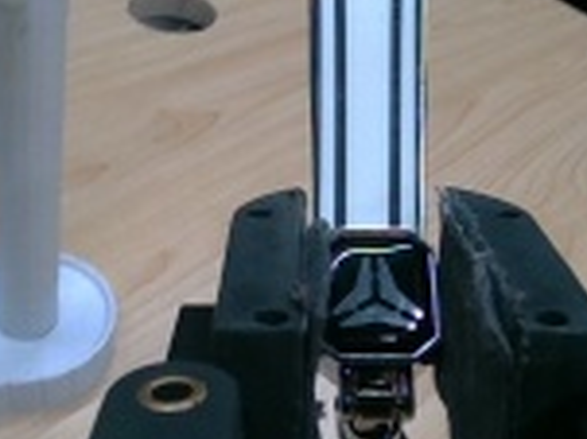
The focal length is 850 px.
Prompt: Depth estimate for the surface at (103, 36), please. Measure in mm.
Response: ~440 millimetres

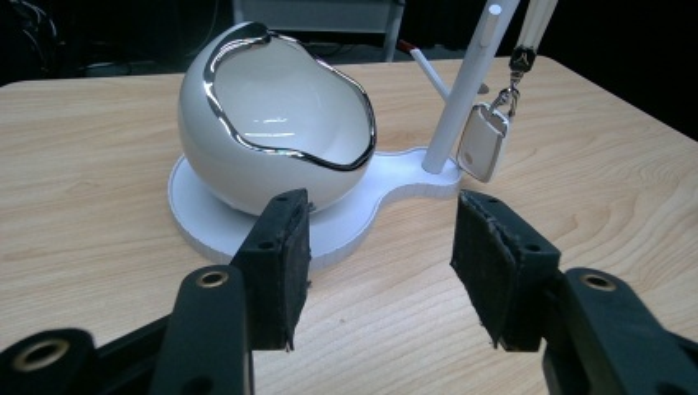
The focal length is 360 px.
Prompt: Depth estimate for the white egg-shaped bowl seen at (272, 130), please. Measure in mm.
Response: ~288 millimetres

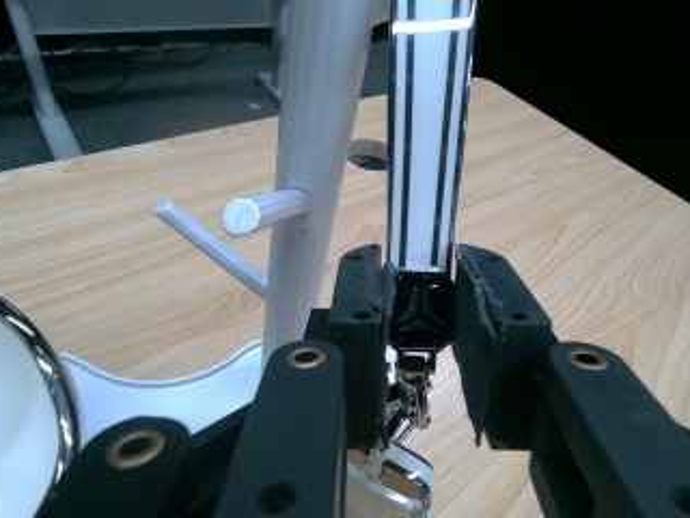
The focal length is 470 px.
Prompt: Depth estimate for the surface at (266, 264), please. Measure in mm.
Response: ~304 millimetres

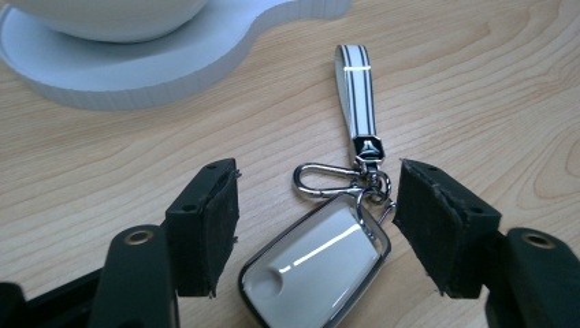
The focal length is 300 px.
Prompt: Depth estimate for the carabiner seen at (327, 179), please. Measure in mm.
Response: ~160 millimetres

